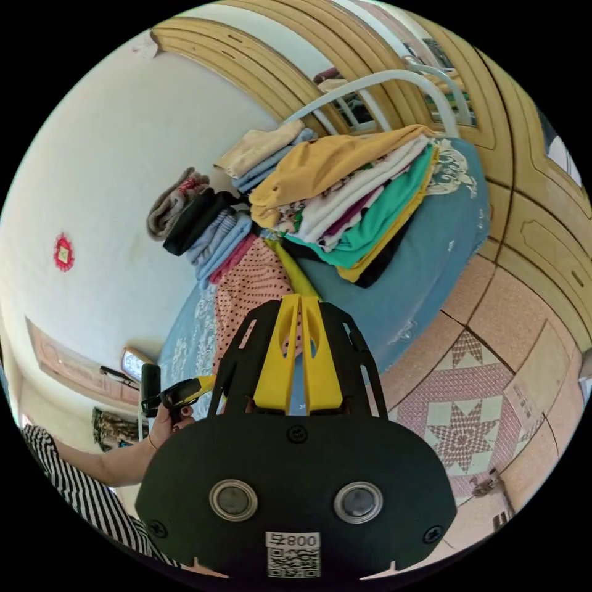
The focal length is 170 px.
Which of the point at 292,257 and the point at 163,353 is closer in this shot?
the point at 292,257

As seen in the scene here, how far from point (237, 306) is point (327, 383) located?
326mm

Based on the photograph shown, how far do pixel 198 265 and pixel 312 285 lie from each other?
43.7 centimetres

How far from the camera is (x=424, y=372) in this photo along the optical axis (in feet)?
1.511

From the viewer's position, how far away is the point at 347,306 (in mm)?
244

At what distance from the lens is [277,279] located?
311 mm

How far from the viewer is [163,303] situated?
2.755 feet

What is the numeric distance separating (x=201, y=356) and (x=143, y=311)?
657 mm

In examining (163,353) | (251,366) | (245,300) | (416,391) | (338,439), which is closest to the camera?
(338,439)

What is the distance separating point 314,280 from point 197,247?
0.418m

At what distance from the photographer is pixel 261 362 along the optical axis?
0.073 metres

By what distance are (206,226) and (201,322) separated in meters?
0.386

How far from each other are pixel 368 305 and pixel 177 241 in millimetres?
544

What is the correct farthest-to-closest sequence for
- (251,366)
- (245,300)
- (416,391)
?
(416,391) > (245,300) > (251,366)

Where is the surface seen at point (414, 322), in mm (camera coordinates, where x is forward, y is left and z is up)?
(260, -205, -38)

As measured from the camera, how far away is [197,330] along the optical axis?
0.655 meters

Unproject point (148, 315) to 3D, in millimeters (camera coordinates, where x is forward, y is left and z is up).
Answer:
(822, 907, -90)

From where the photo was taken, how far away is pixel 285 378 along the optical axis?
0.068 meters

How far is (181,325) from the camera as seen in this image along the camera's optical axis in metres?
0.841

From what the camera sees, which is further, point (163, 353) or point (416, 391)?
point (163, 353)

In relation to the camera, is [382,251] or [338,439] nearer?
[338,439]

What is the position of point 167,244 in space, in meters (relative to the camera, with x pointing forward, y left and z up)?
(0.426, 0.397, 0.171)

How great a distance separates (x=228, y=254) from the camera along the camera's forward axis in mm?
511
